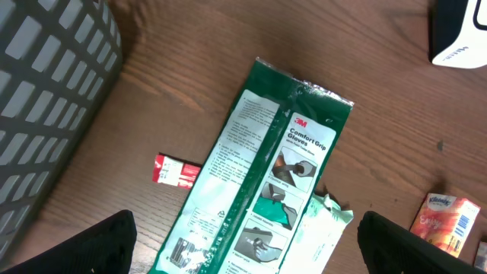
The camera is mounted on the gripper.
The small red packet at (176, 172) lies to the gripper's left.
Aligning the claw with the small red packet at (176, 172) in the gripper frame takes 8 cm to the left and 10 cm down.
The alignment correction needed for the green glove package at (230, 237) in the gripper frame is 2 cm to the left and 16 cm down.
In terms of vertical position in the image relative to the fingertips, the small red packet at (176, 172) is further up.
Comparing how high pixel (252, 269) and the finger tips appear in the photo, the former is lower.
